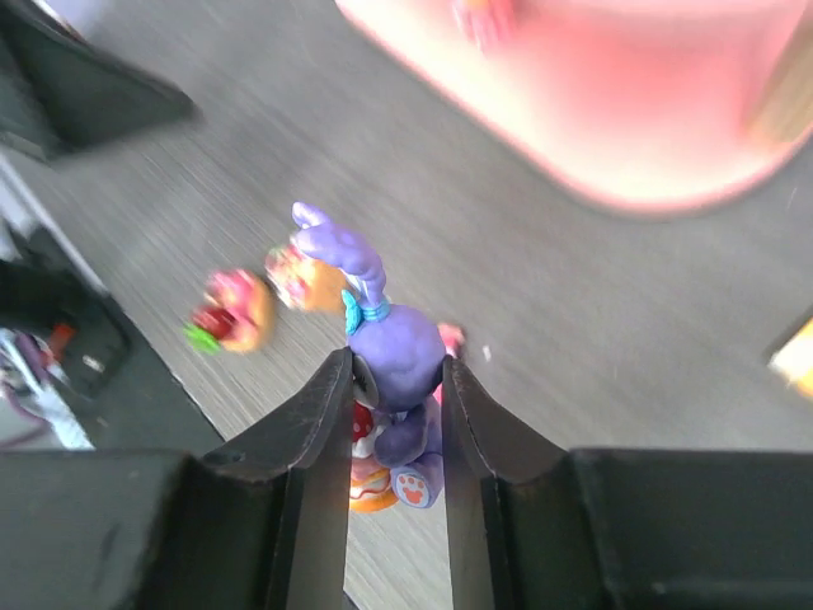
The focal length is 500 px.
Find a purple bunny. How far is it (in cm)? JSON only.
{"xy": [396, 343], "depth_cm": 13.5}
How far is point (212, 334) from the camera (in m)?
0.359
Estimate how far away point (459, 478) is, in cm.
8.7
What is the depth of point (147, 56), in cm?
50.6
